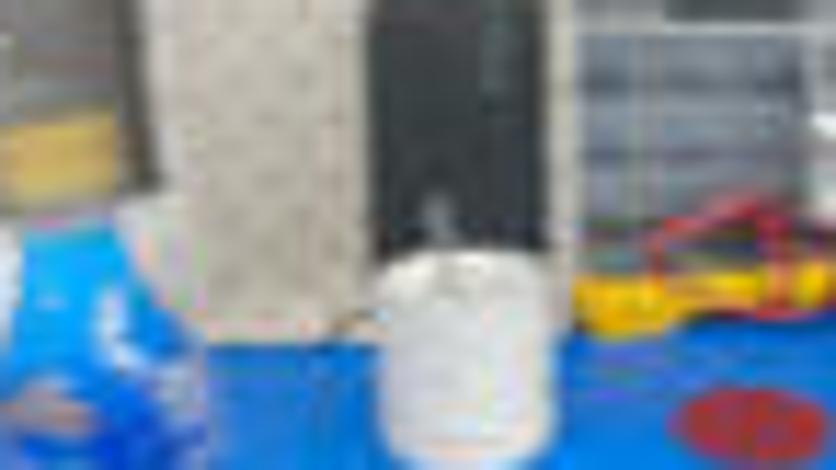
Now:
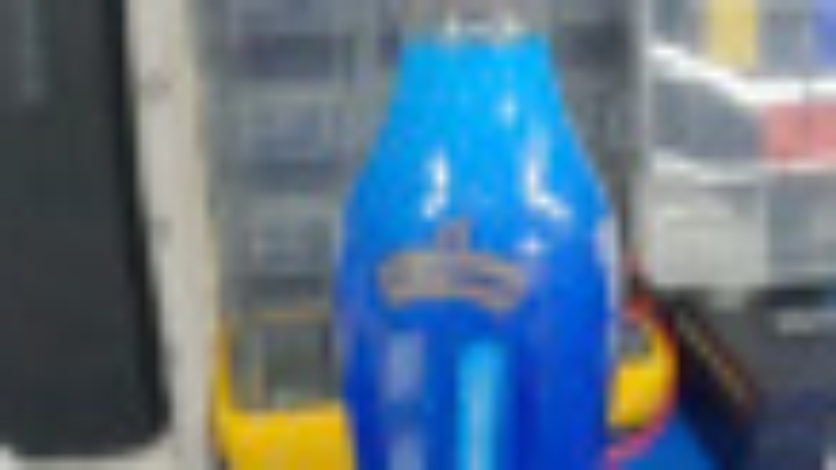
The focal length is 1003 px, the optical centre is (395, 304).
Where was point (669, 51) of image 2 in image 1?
[828, 90]
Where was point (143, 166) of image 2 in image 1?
[550, 136]
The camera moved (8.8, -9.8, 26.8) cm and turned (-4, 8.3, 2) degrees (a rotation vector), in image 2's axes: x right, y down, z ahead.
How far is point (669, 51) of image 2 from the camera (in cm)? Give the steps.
Same point in image 1: (828, 90)
Lens distortion: too large to triangulate
Depth by eye: about 37.5 cm
